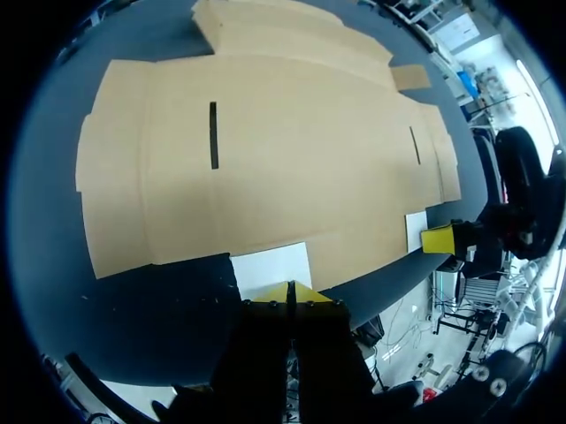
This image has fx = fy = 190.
Between point column 161, row 309 and point column 365, row 159, how far is it?
A. 80.7 cm
B. 38.3 cm
C. 8.6 cm
D. 18.1 cm

D

Find the depth of point column 394, row 286.
A. 13.8 cm
B. 7.2 cm

A

Is point column 193, row 154 set back farther from the camera than point column 285, row 59?
A. Yes
B. No

B

what is distance of point column 240, row 124 to the camera
A. 52.9 cm
B. 17.8 cm
C. 30.7 cm
D. 10.3 cm

D

Depth reading at point column 161, row 309?
A. 5.3 cm
B. 12.7 cm
C. 8.2 cm
D. 3.4 cm

C

From where this photo was taken, how far away is point column 309, row 261?
A. 18.5 cm
B. 11.6 cm

B

How far into the scene is point column 365, row 159, counting from the camera?
A. 56.9 cm
B. 13.7 cm
C. 28.0 cm

B

